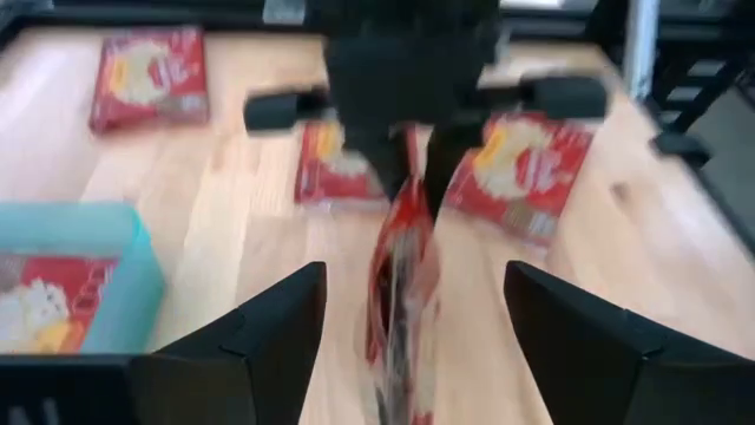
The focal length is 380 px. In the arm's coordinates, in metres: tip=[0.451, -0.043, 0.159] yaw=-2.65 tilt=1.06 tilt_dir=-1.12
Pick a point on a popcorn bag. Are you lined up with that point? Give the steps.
Popcorn bag: at (150, 89)
Going straight down, the gripper lands at: (379, 420)
Offset right in the image: about -0.234 m
Offset up in the image: about 0.288 m
Image right, in the arm's axes = (cos(yaw), sin(yaw)) = (cos(-2.65), sin(-2.65)) = (-0.882, -0.472)
Image up, in the arm's axes = (-sin(yaw), cos(yaw)) = (0.472, -0.882)
Move = offset right * image right + offset up * image up = -0.234 * (-0.882, -0.472) + 0.288 * (0.472, -0.882) = (0.342, -0.144) m
New position = tip + move = (0.451, -0.043) + (0.342, -0.144) = (0.793, -0.187) m
Length of the move = sqrt(0.342^2 + (-0.144)^2) = 0.371 m
Lined up (within 0.02 m)? 0.371 >= 0.02, so no
